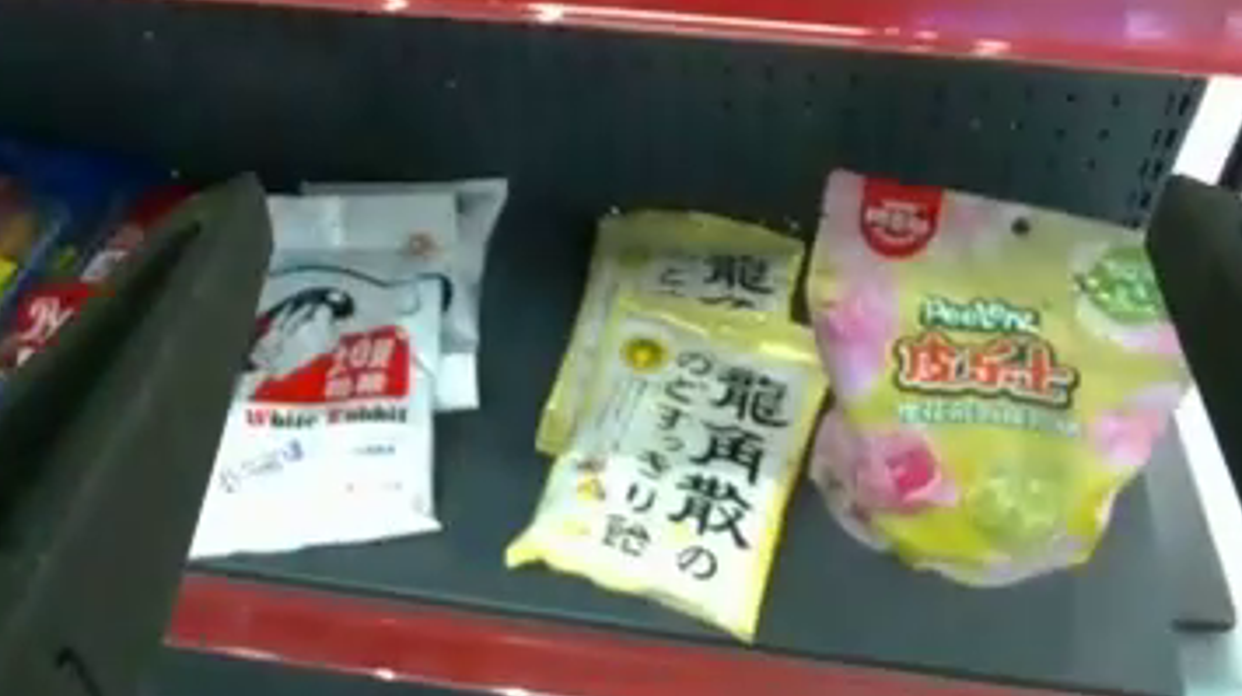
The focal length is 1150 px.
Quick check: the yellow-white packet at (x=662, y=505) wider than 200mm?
no

